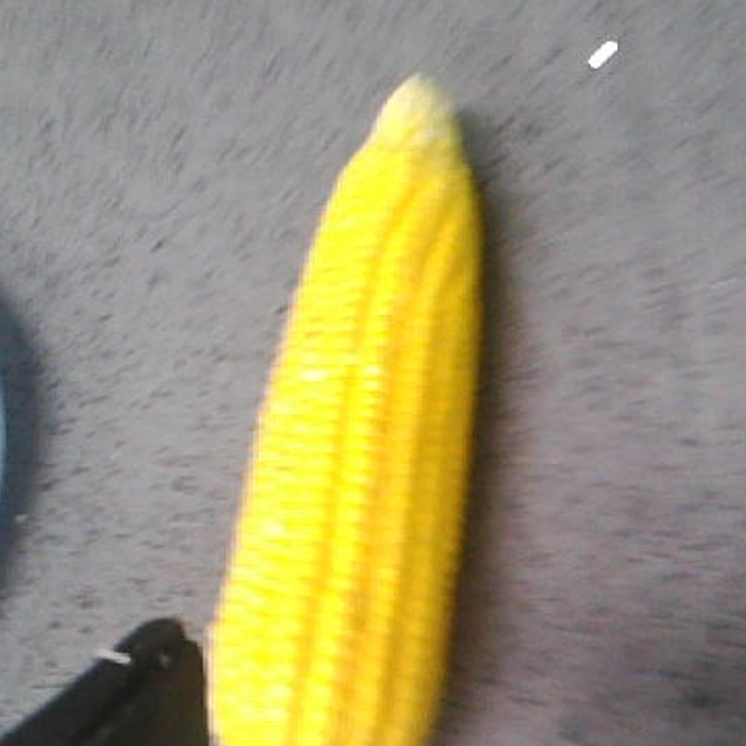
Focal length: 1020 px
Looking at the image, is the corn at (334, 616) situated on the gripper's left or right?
Left.

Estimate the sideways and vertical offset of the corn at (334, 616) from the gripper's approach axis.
Left 32mm, down 45mm.

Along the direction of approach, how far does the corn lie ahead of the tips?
86mm.

